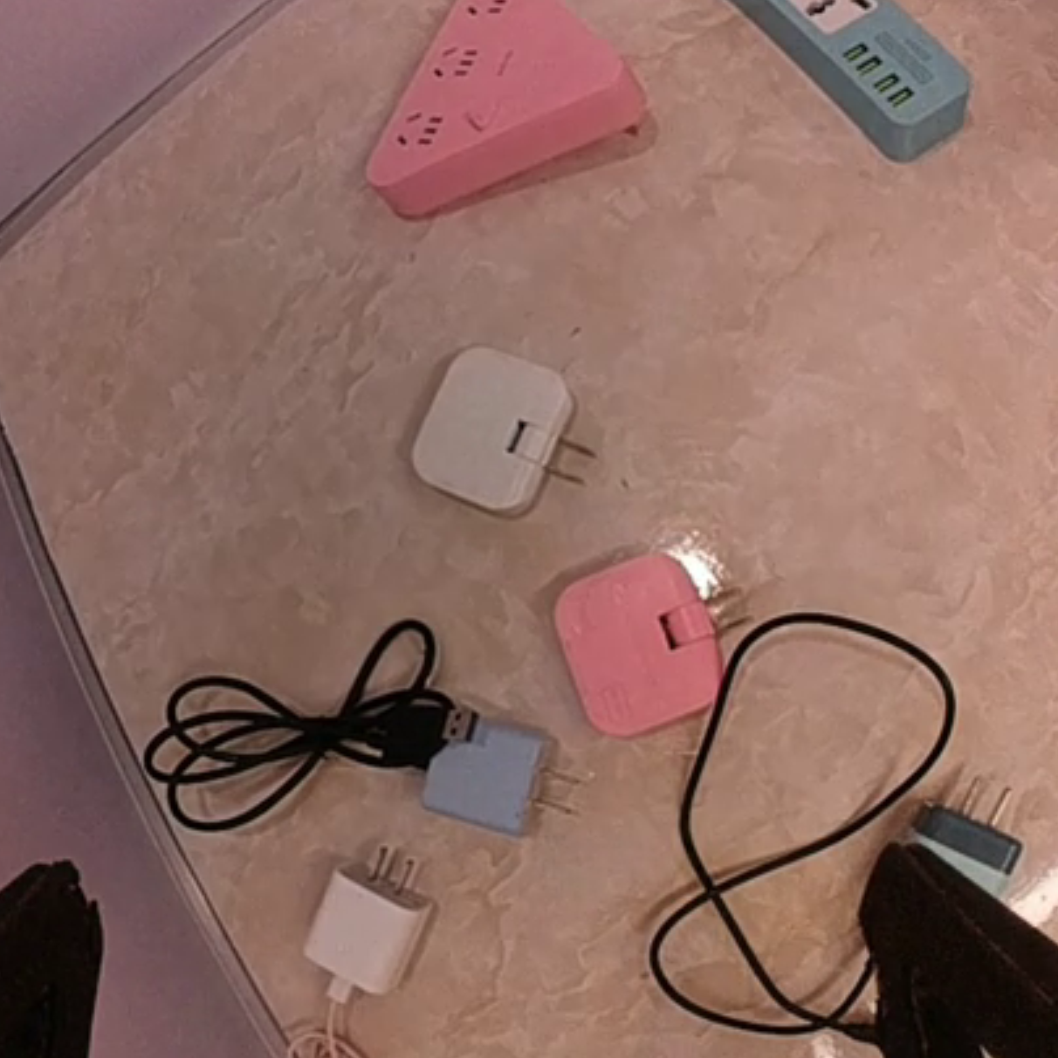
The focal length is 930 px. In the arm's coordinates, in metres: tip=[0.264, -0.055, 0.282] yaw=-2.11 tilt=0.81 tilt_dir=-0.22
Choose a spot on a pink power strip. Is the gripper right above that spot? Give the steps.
Pink power strip: pixel (517, 85)
Spot straight below the gripper: (692, 782)
Gap right in the picture ≈ -0.046 m
Gap up in the picture ≈ 0.305 m
Picture right, in the arm's axes = (cos(yaw), sin(yaw)) = (cos(-2.11), sin(-2.11)) = (-0.513, -0.858)
Picture up, in the arm's axes = (-sin(yaw), cos(yaw)) = (0.858, -0.513)
Move = gap right × picture right + gap up × picture up = -0.046 × (-0.513, -0.858) + 0.305 × (0.858, -0.513) = (0.285, -0.117) m
New position = tip + move = (0.264, -0.055) + (0.285, -0.117) = (0.549, -0.172) m
Length of the move = √(0.285² + (-0.117)²) = 0.308 m
Lined up (within 0.02 m)? 0.308 ≥ 0.02, so no
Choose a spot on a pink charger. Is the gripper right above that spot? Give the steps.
Pink charger: pixel (637, 629)
Spot straight below the gripper: (692, 782)
Gap right in the picture ≈ -0.018 m
Gap up in the picture ≈ 0.061 m
Picture right, in the arm's axes = (cos(yaw), sin(yaw)) = (cos(-2.11), sin(-2.11)) = (-0.513, -0.858)
Picture up, in the arm's axes = (-sin(yaw), cos(yaw)) = (0.858, -0.513)
Move = gap right × picture right + gap up × picture up = -0.018 × (-0.513, -0.858) + 0.061 × (0.858, -0.513) = (0.062, -0.016) m
New position = tip + move = (0.264, -0.055) + (0.062, -0.016) = (0.326, -0.071) m
Length of the move = √(0.062² + (-0.016)²) = 0.064 m
Lined up (within 0.02 m)? 0.064 ≥ 0.02, so no
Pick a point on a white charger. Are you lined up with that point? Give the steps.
White charger: pixel (498, 417)
Spot straight below the gripper: (692, 782)
Gap right in the picture ≈ -0.070 m
Gap up in the picture ≈ 0.155 m
Picture right, in the arm's axes = (cos(yaw), sin(yaw)) = (cos(-2.11), sin(-2.11)) = (-0.513, -0.858)
Picture up, in the arm's axes = (-sin(yaw), cos(yaw)) = (0.858, -0.513)
Move = gap right × picture right + gap up × picture up = -0.070 × (-0.513, -0.858) + 0.155 × (0.858, -0.513) = (0.169, -0.019) m
New position = tip + move = (0.264, -0.055) + (0.169, -0.019) = (0.433, -0.074) m
Length of the move = √(0.169² + (-0.019)²) = 0.170 m
Lined up (within 0.02 m)? 0.170 ≥ 0.02, so no
